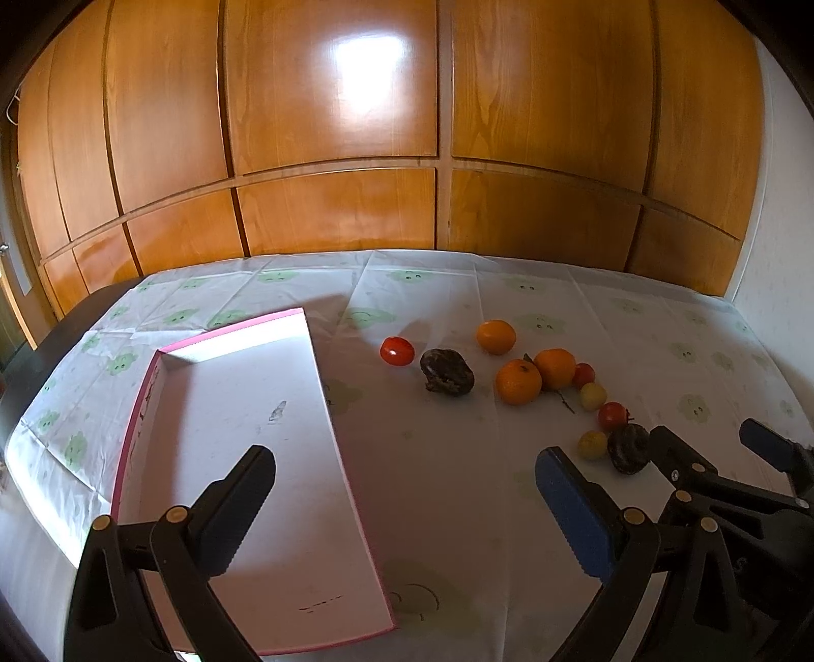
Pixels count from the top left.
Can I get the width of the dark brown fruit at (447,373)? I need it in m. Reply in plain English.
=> In reality, the dark brown fruit at (447,373) is 0.043 m wide.
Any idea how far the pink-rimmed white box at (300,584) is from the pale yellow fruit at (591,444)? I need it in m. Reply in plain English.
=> The direct distance between the pink-rimmed white box at (300,584) and the pale yellow fruit at (591,444) works out to 0.221 m.
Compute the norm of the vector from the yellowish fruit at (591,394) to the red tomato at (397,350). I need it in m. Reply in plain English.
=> A straight line from the yellowish fruit at (591,394) to the red tomato at (397,350) would be 0.180 m long.
